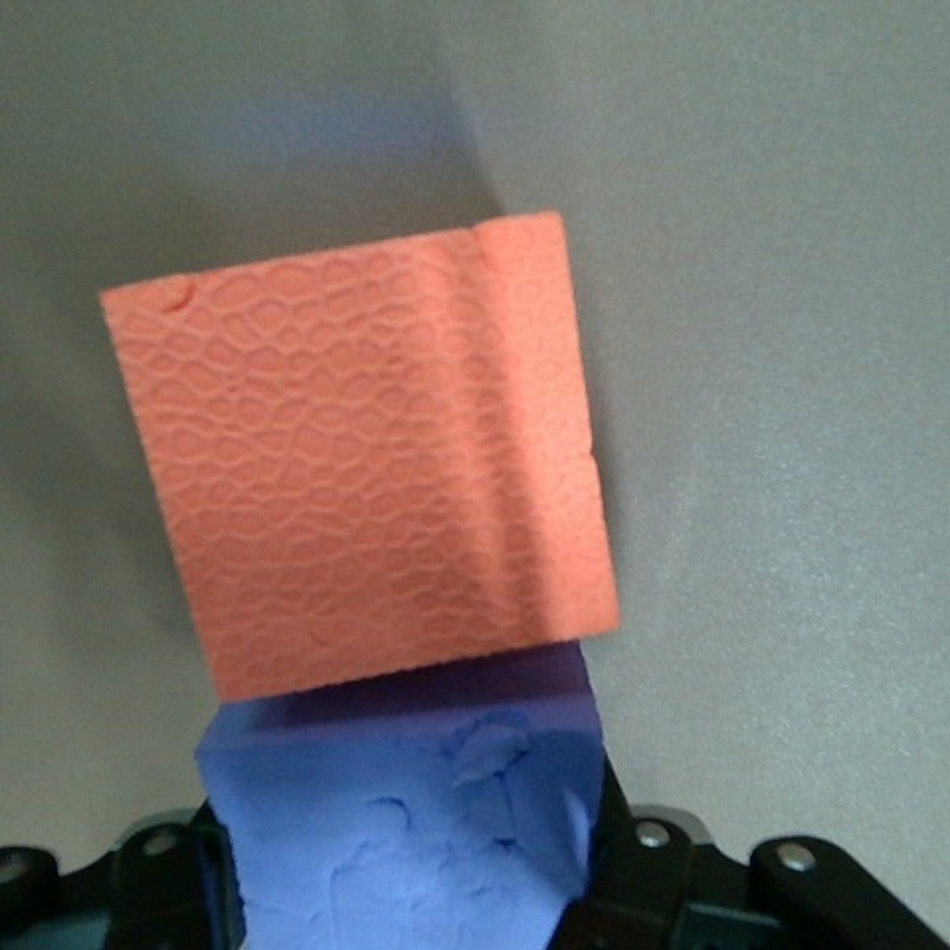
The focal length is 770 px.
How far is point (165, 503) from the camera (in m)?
0.11
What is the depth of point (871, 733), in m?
0.18
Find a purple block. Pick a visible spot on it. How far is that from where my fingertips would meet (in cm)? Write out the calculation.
Where the fingertips would meet: at (427, 757), depth ~ 16.4 cm
Purple block: at (404, 810), depth ~ 11.3 cm
Ahead = object depth - fingertip depth = 11.3 - 16.4 = -5.1 cm
Right of the fingertips ~ 0.0 cm
Down from the fingertips ~ -1.1 cm
Distance = sqrt(ahead**2 + right**2 + down**2) = sqrt((-5.1)**2 + 0.0**2 + (-1.1)**2) = 5.2 cm
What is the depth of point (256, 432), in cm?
10.4
